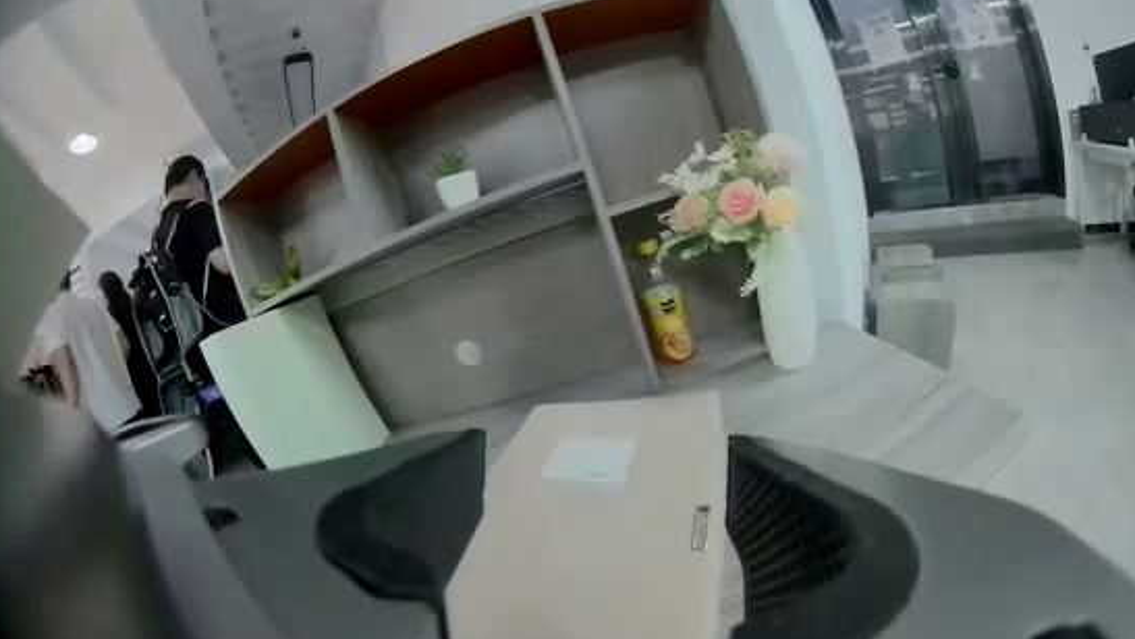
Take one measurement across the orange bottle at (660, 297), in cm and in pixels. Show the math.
Actual size ~ 20.2 cm
Opposite edges: (646, 241), (677, 363)
Size in the image = sqrt((677 - 646)**2 + (363 - 241)**2) = 126 px
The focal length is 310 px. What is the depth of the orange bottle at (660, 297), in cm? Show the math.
Distance = focal length * actual size / size in the image = 310 * 20.2 / 126 = 49.7 cm
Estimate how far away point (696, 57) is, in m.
0.453
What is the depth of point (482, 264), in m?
0.506
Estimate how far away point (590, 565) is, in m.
0.175
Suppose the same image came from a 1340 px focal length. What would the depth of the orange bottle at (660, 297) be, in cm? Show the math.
Distance = focal length * actual size / size in the image = 1340 * 20.2 / 126 = 214.8 cm
